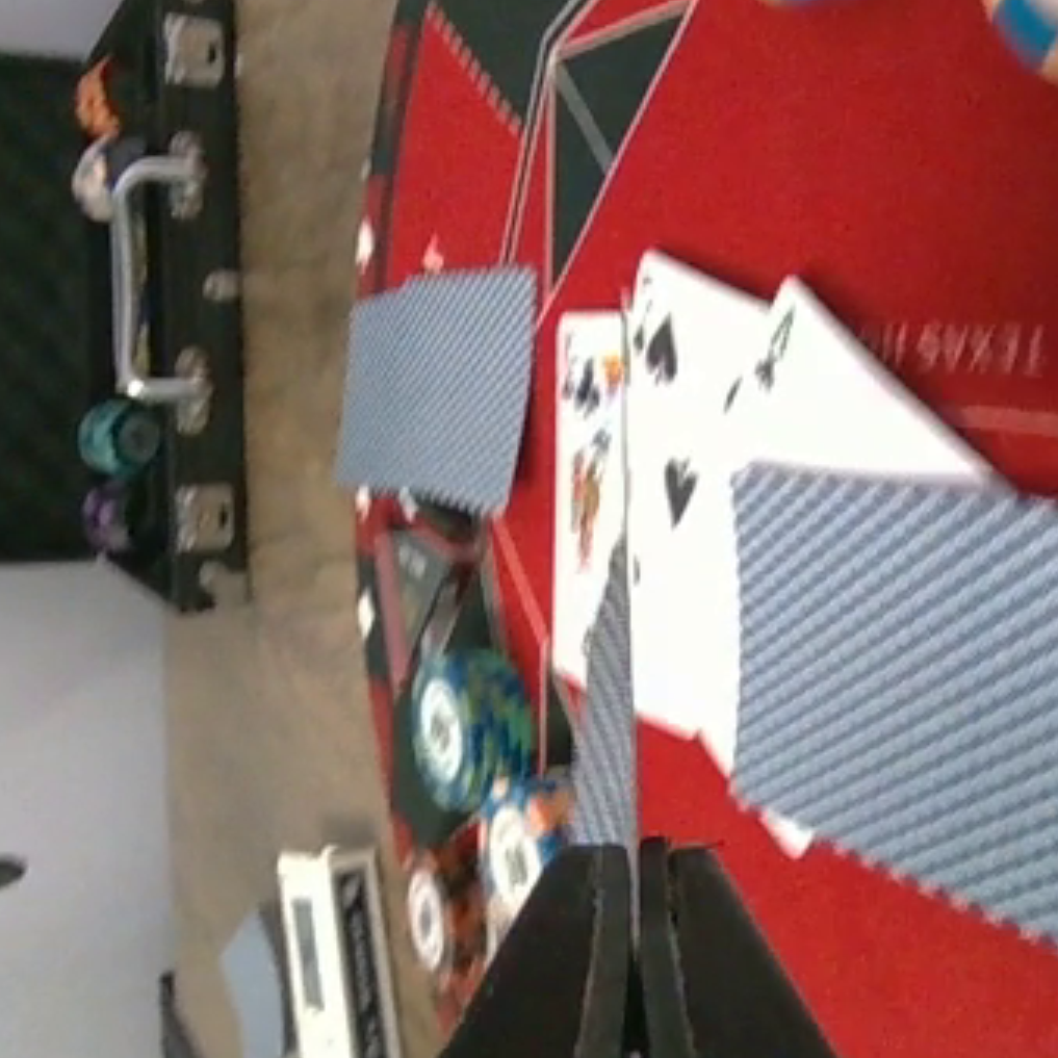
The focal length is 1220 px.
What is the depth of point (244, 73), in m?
0.535
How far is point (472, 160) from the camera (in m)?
0.331
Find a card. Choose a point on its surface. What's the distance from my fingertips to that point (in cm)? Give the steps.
Where the fingertips would meet: pixel (632, 913), depth ~ 9.5 cm
Card: pixel (691, 326), depth ~ 24.0 cm
Ahead = object depth - fingertip depth = 24.0 - 9.5 = 14.5 cm
Right of the fingertips ~ 1.4 cm
Down from the fingertips ~ -6.3 cm
Straight-line distance = sqrt(ahead**2 + right**2 + down**2) = sqrt(14.5**2 + 1.4**2 + (-6.3)**2) = 15.9 cm
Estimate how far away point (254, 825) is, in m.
0.574
